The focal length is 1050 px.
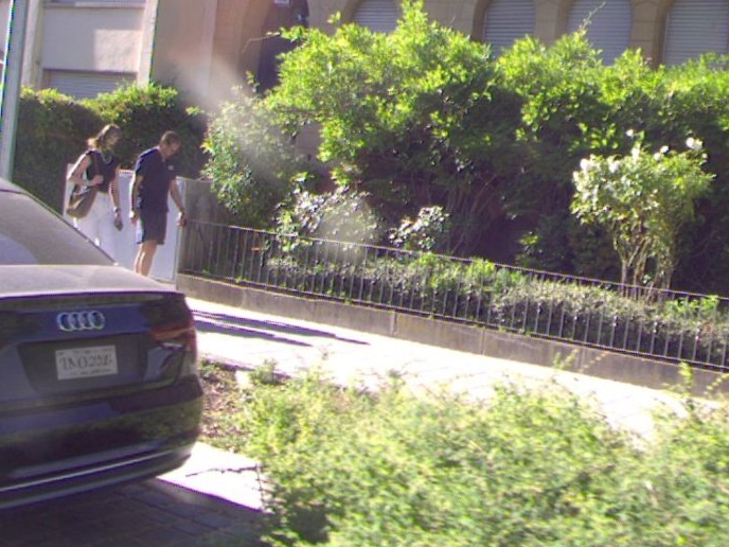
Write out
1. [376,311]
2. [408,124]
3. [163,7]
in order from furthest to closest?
[163,7] → [408,124] → [376,311]

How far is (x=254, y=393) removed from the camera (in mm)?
7214

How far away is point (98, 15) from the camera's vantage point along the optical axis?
18.6 m

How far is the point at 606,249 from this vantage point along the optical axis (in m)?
10.9

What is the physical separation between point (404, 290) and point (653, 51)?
505 centimetres

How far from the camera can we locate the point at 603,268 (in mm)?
10659

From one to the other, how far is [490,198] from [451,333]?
9.90ft

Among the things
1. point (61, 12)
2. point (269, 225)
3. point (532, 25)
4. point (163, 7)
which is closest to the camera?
point (269, 225)

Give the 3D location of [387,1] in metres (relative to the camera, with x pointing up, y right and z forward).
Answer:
(4.11, 0.39, 16.35)

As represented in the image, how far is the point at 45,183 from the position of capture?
15.2 m

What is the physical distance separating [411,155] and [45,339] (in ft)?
31.8

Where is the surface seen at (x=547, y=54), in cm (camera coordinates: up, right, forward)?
(249, 218, 1216)

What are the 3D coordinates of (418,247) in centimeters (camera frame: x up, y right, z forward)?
(27, 60, 1128)

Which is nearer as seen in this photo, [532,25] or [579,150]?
[579,150]

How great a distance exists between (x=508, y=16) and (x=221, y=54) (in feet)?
18.7

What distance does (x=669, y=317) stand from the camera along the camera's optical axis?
9.54 m

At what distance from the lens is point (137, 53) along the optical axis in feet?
59.2

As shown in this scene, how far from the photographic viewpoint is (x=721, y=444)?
459cm

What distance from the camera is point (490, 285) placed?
10.4 meters

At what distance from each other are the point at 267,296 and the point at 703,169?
479 centimetres

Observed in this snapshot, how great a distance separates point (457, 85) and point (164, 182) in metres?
3.33

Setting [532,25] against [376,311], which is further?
[532,25]
